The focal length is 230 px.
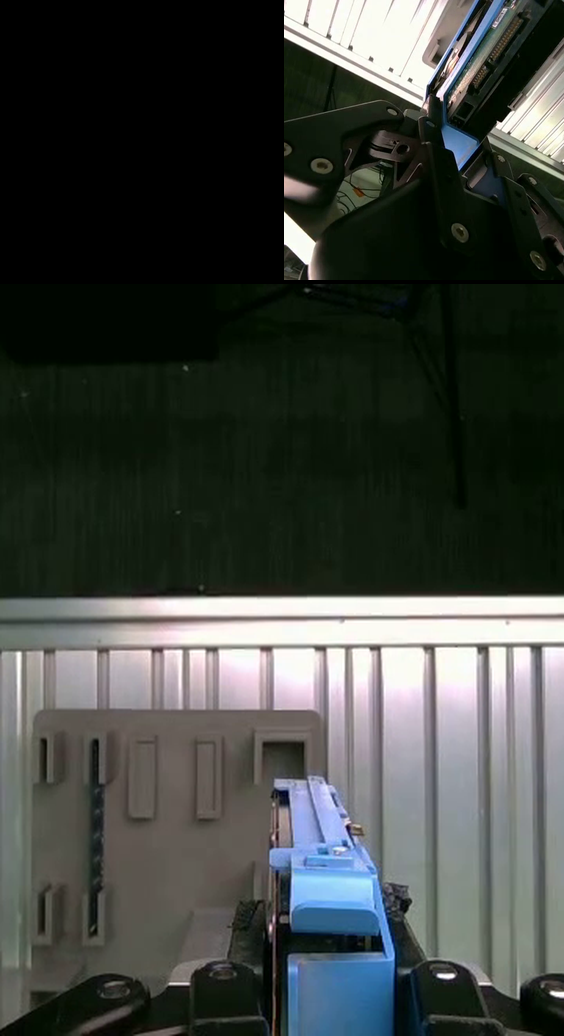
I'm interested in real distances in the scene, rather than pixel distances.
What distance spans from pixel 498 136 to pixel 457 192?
442 millimetres

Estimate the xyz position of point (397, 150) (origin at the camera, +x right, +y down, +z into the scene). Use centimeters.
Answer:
(-1.3, 0.5, 11.4)

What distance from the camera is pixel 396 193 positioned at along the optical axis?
0.256 ft

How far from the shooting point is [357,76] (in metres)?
1.263

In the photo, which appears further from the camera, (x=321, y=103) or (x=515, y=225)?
(x=321, y=103)

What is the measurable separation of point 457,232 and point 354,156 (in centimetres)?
5.6

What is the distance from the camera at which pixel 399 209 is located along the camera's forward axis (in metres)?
0.073

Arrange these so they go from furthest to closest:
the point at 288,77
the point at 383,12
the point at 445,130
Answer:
the point at 288,77 → the point at 383,12 → the point at 445,130

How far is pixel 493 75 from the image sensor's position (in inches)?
4.78

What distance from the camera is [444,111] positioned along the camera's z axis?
5.65 inches

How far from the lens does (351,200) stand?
1.590 m

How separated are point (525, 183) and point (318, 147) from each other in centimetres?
10.0

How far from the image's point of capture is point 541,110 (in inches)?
17.92

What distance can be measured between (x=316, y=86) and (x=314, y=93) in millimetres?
50

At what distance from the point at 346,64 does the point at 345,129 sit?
38.6 cm

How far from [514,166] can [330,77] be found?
123.9 centimetres

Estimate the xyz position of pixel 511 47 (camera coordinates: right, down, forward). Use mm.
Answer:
(44, -46, 113)

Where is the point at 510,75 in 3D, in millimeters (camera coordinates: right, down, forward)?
(46, -34, 119)

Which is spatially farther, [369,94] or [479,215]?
[369,94]

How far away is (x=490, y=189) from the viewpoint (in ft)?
0.361

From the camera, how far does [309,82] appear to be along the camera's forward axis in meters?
1.299

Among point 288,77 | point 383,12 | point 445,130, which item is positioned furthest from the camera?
point 288,77

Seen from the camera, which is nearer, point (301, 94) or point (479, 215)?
point (479, 215)
